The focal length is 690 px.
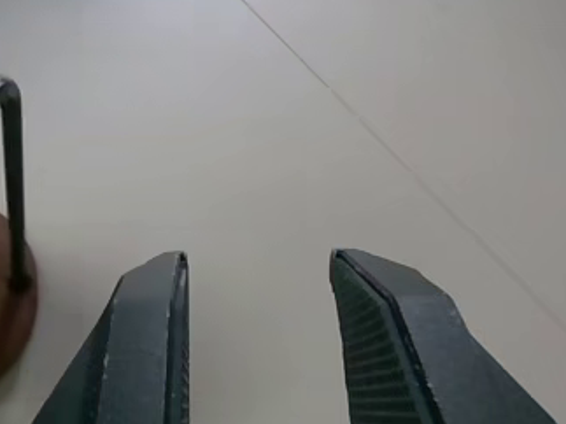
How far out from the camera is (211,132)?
362mm

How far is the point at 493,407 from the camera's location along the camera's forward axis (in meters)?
0.070

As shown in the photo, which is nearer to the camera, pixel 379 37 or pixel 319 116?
pixel 319 116

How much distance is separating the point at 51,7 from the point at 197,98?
0.353 feet

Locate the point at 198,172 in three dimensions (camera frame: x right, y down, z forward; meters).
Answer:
(-0.042, -0.020, 0.343)

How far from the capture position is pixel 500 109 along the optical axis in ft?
1.434

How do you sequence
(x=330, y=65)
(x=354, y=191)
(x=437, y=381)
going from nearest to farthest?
(x=437, y=381) < (x=354, y=191) < (x=330, y=65)

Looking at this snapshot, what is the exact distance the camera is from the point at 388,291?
8.3 centimetres

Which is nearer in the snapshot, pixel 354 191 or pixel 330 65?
pixel 354 191

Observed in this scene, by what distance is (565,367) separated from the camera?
33.2 cm

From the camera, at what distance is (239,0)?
1.450 ft

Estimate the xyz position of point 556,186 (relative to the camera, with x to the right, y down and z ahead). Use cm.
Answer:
(15.0, -1.4, 40.7)

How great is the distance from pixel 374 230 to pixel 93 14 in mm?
206

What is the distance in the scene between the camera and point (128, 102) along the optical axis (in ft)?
1.181

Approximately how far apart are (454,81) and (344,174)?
0.394 feet

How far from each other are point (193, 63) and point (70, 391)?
34.3 centimetres

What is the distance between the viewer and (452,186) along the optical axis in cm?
38.5

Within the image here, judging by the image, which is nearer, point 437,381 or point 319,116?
point 437,381

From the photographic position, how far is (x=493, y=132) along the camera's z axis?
16.60 inches

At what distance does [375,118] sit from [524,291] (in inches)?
4.82

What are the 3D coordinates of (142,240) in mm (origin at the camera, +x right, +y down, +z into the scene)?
(-63, 13, 307)

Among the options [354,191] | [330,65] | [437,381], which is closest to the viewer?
[437,381]
